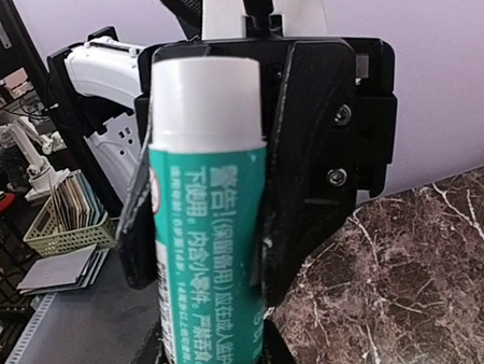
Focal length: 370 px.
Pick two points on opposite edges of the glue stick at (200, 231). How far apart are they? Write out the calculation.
True size ≈ 1.9 cm
Edges: (157, 231), (256, 231)
Size in the image = 256 - 157 = 99 px
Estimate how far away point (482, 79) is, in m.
0.529
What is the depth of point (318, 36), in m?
0.134
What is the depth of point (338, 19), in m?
0.543
